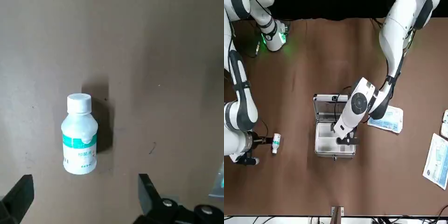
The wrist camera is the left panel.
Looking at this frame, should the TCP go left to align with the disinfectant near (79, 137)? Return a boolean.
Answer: True
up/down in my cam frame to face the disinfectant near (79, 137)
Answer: up
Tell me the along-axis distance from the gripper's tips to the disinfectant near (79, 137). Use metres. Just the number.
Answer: 0.063
